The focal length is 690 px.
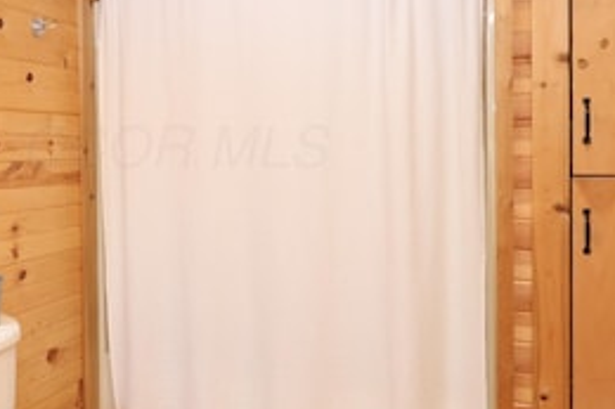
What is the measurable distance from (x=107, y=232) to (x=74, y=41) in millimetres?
752

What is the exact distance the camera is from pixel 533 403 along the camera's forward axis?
6.96ft

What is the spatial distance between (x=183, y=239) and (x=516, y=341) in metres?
1.14

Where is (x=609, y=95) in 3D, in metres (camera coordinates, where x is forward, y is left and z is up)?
(1.98, -0.78, 0.30)

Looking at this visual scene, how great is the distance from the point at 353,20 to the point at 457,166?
58 centimetres

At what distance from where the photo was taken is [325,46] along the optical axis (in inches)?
91.9

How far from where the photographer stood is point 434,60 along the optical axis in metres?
2.27

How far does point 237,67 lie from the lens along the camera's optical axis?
240cm

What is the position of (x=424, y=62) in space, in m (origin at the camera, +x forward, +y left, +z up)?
(2.27, -0.36, 0.46)

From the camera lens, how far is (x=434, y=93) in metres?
2.28

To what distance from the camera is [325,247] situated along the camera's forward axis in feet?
7.89

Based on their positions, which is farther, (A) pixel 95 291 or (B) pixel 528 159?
(A) pixel 95 291

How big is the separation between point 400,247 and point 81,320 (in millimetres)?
1234

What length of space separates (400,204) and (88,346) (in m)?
1.31

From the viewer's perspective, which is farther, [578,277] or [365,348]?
[365,348]

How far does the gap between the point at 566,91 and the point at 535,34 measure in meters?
0.17

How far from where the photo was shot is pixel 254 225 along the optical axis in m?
2.46

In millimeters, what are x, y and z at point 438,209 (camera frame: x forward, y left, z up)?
(2308, -396, -7)

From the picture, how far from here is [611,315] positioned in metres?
2.04

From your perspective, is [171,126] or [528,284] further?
[171,126]

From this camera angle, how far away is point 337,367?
8.05ft
